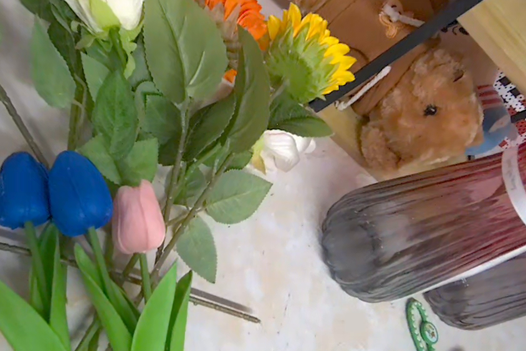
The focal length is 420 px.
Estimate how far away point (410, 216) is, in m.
0.342
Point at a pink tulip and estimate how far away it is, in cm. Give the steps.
Position in the image: (137, 218)
Edge pixels: (133, 187), (142, 253)
Span in pixels = sqrt((142 - 133)^2 + (253 - 187)^2) = 67 px
Physical span: about 3.9 cm
Depth = focal length * physical span / span in pixels = 420 * 3.9 / 67 = 24.4 cm
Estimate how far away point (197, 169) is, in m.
0.344
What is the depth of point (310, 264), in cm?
39.5
